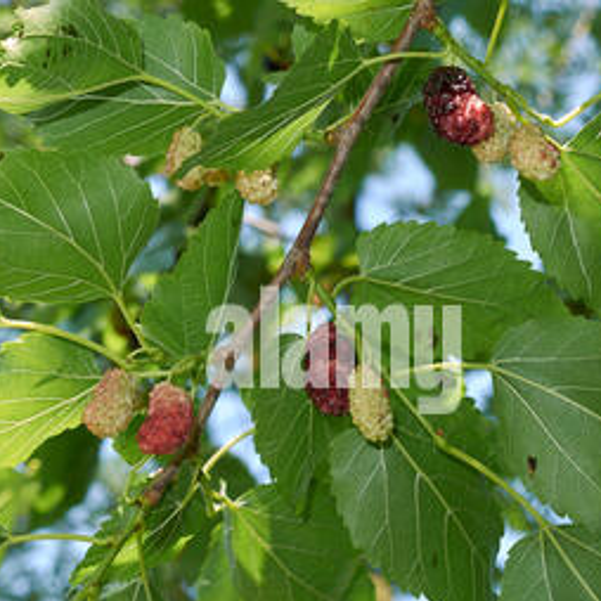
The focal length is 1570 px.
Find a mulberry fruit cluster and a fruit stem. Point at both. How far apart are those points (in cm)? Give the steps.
Mulberry fruit cluster: at (488, 126), depth ~ 37.4 cm
Fruit stem: at (479, 69), depth ~ 36.5 cm
Gap in the image plane ~ 1.2 cm
Depth gap = 37.4 - 36.5 = 0.9 cm
Distance = sqrt(gap in the image plane**2 + depth gap**2) = sqrt(1.2**2 + 0.9**2) = 1.5 cm
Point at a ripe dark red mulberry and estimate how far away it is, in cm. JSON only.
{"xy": [330, 370], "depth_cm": 36.7}
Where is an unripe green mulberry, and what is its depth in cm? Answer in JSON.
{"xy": [370, 405], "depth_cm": 36.0}
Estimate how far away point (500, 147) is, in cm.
38.0
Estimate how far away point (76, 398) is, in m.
0.387
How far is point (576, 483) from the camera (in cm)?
36.3
